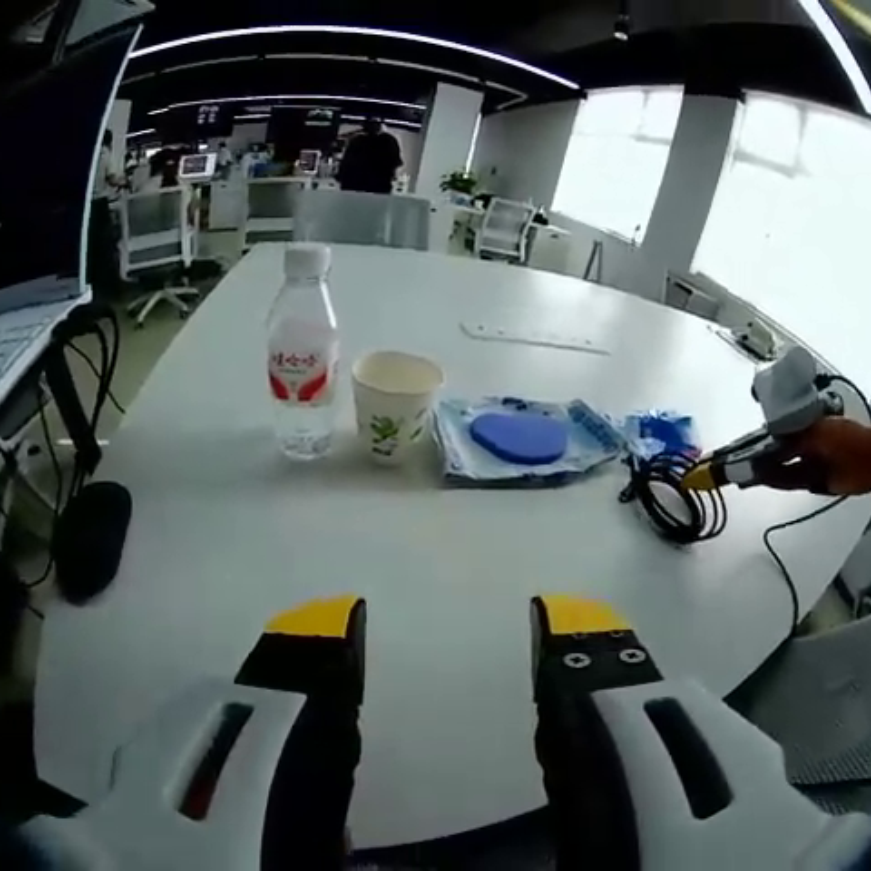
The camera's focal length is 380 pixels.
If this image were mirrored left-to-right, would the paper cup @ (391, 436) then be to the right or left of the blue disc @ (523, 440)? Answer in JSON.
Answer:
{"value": "right"}
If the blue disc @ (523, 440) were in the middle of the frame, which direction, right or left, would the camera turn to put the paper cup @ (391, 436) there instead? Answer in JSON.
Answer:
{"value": "left"}
